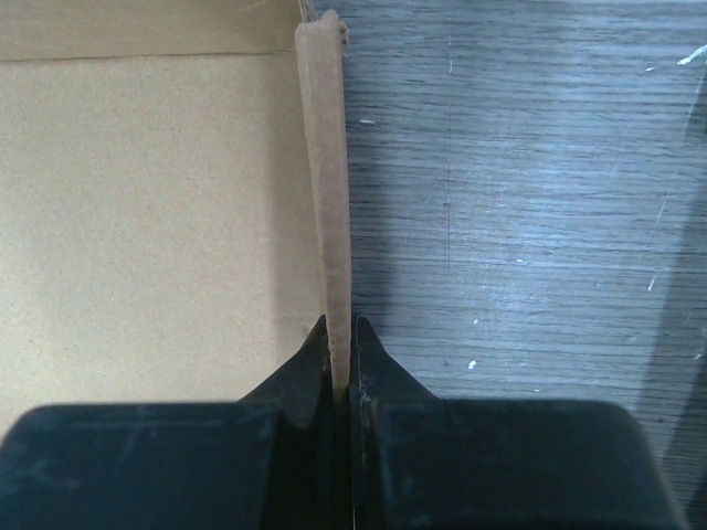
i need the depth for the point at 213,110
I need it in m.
0.124 m
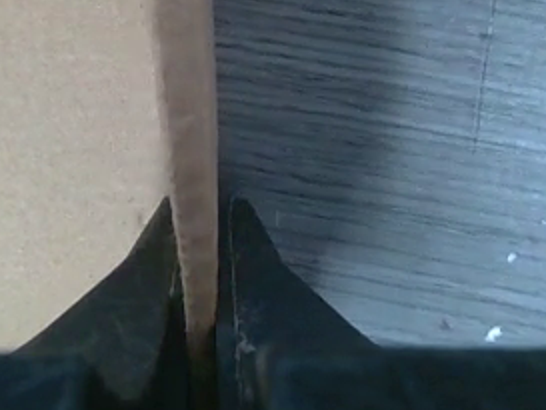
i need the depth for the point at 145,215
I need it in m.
0.150 m
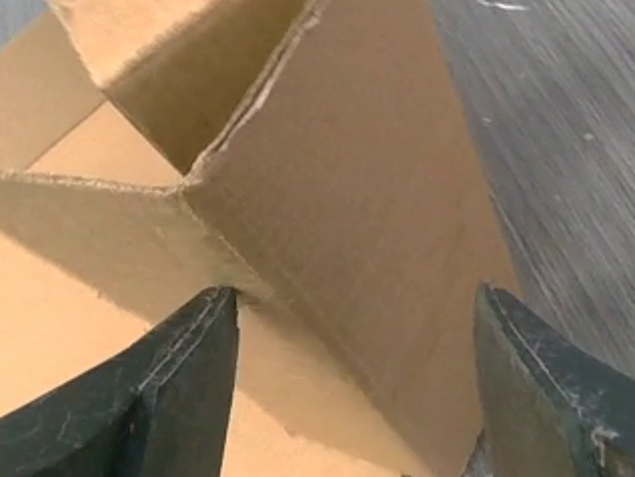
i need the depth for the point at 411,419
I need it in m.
0.205 m
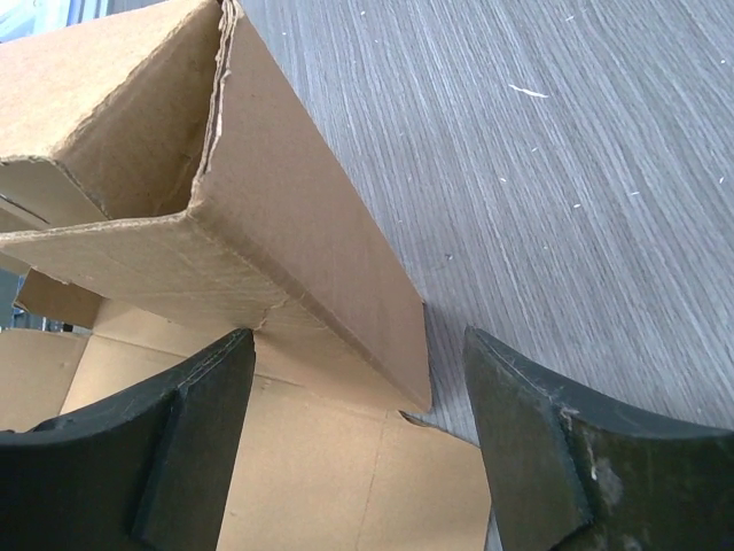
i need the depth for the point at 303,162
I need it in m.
0.124 m
